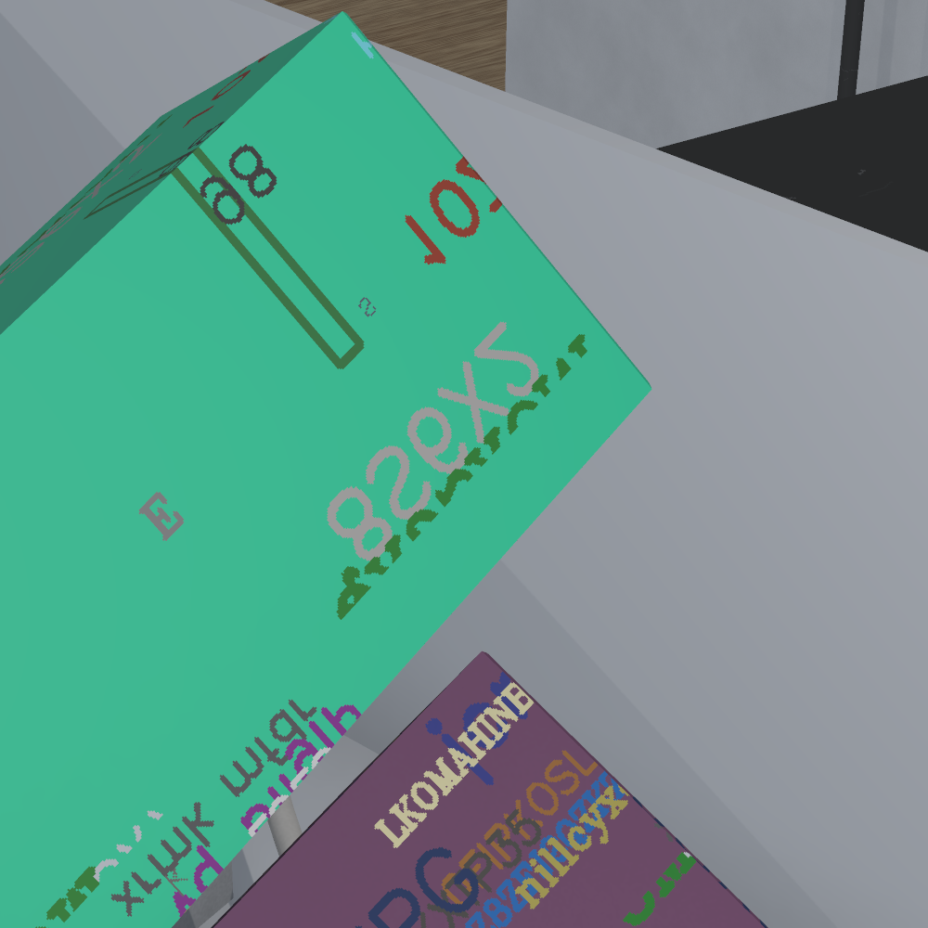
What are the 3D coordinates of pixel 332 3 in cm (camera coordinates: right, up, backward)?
(-13.4, 46.9, -296.1)

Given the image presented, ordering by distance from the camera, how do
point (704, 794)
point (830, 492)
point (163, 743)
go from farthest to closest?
point (704, 794) → point (830, 492) → point (163, 743)

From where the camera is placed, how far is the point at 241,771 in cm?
40.3

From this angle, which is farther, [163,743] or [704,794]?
[704,794]

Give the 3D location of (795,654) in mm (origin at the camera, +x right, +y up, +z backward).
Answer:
(61, -35, -537)

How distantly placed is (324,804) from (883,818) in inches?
5.30

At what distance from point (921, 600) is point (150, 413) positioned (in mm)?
167

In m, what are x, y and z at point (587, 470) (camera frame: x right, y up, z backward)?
(0.024, -0.001, -0.553)

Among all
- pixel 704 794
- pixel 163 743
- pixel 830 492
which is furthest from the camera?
pixel 704 794

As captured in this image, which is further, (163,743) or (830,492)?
(830,492)

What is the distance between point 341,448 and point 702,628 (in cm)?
15.1

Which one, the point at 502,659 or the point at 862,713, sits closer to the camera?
the point at 862,713

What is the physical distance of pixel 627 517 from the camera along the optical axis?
1.807ft

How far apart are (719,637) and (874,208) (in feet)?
1.09

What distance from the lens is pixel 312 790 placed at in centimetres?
62.4

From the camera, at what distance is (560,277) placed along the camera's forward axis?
1.440 feet

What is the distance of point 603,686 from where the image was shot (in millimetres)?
576

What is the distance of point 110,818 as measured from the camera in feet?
1.29

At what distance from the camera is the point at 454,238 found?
1.413ft

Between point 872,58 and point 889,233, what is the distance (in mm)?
946

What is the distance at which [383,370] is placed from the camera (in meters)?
0.42

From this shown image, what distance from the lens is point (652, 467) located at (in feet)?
1.77

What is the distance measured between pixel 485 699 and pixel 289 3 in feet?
8.52
